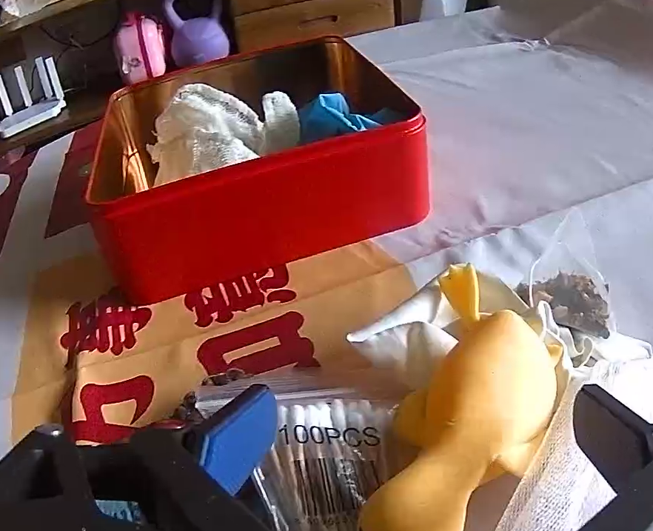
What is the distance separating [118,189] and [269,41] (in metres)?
1.329

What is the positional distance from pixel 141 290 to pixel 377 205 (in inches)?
5.14

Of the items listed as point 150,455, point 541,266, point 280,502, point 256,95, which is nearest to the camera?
point 150,455

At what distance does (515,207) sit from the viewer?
0.981ft

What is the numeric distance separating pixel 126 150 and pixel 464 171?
0.816 ft

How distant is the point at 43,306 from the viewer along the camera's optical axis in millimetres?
296

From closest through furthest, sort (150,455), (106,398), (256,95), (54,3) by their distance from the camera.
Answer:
(150,455)
(106,398)
(256,95)
(54,3)

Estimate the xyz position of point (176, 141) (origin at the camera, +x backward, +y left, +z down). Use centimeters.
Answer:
(-31.8, 9.1, -7.3)

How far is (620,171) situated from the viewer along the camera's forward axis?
31.3cm

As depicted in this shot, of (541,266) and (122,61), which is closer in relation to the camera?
(541,266)

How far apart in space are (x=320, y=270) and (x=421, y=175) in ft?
0.236

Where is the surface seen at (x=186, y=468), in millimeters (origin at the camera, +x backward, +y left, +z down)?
(-87, 24, 34)

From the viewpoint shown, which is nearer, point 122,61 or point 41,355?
point 41,355

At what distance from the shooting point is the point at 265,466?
0.165 m

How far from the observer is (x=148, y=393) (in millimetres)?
233

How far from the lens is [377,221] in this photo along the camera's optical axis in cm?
29.1

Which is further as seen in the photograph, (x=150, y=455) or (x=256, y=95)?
(x=256, y=95)

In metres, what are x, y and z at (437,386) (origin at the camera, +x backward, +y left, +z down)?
(-0.168, -0.034, 0.038)

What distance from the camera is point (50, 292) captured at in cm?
30.5

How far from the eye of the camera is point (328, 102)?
1.001 feet

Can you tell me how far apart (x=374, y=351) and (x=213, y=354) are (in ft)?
0.283

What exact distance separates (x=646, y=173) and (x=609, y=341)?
16.8cm

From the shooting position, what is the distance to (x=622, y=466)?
0.327 feet
